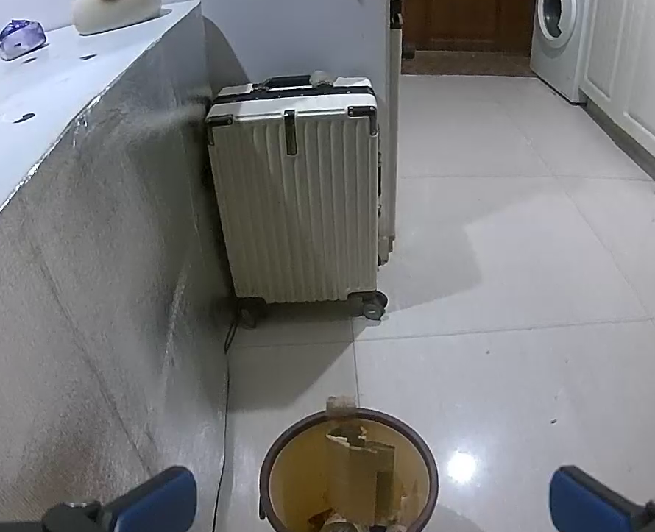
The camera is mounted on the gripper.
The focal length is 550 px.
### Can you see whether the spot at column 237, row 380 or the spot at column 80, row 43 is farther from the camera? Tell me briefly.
The spot at column 237, row 380 lies farther out.

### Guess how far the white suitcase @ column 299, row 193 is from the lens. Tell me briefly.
Looks like 115 centimetres.

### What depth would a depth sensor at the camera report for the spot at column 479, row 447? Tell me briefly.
It's roughly 103 centimetres from the lens.

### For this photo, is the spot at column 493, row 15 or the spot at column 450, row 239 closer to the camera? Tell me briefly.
Looks like the spot at column 450, row 239.

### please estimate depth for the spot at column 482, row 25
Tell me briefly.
Roughly 309 centimetres.

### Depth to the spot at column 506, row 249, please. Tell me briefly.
Looks like 157 centimetres.

